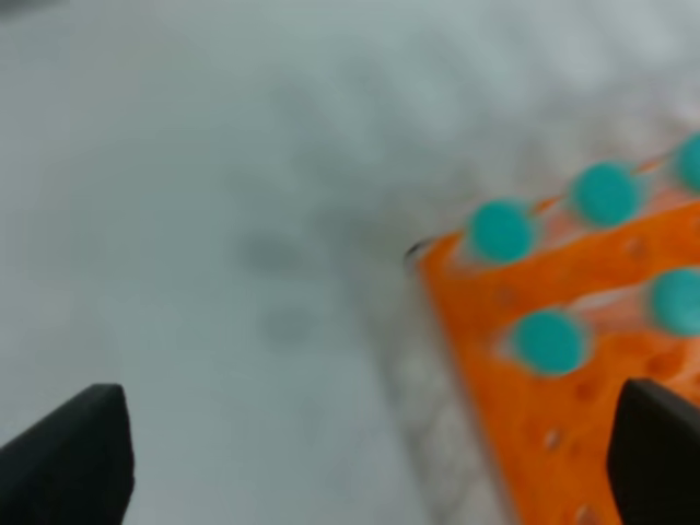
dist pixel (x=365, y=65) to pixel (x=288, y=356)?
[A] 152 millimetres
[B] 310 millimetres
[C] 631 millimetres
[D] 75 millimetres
[A]
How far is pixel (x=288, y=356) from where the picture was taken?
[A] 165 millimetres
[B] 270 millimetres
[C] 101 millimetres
[B]
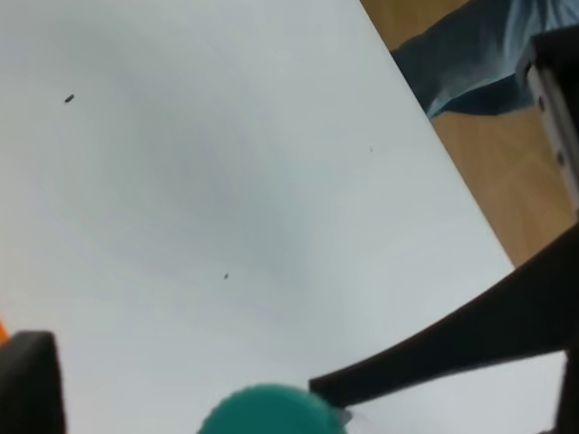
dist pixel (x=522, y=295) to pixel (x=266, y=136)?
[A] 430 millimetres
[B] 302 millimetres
[B]
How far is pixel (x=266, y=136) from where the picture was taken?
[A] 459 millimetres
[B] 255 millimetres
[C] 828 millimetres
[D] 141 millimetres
[A]
